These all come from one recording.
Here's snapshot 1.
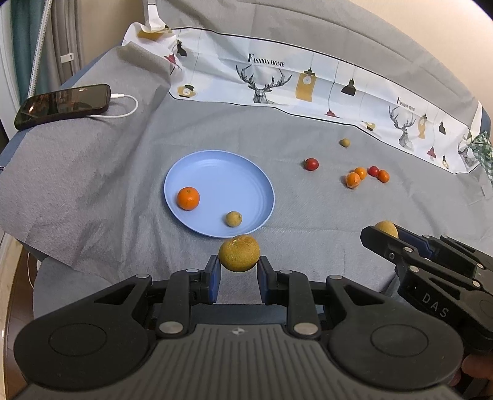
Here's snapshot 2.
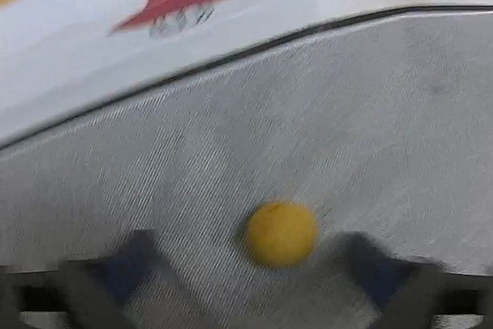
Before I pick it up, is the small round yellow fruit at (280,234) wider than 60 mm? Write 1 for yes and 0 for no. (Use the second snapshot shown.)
0
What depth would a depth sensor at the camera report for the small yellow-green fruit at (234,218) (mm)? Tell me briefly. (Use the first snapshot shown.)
370 mm.
